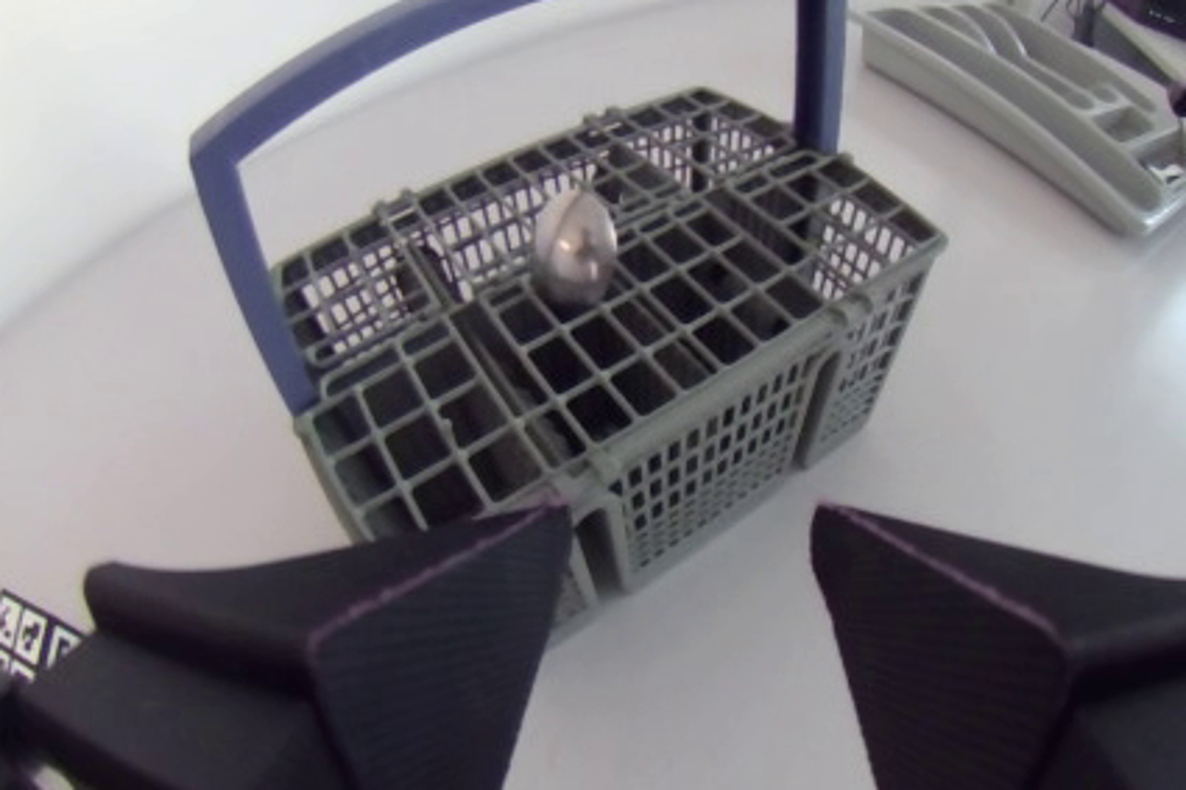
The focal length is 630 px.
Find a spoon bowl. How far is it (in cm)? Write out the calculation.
Position in the image: (573, 238)
Edge pixels: (566, 303), (585, 187)
Size in the image = sqrt((585 - 566)^2 + (303 - 187)^2) = 118 px
Physical size ≈ 3.4 cm
Depth = focal length * physical size / size in the image = 630 * 3.4 / 118 = 18.2 cm
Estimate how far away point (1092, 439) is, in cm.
30.1
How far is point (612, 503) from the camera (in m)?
0.18
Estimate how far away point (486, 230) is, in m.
0.21
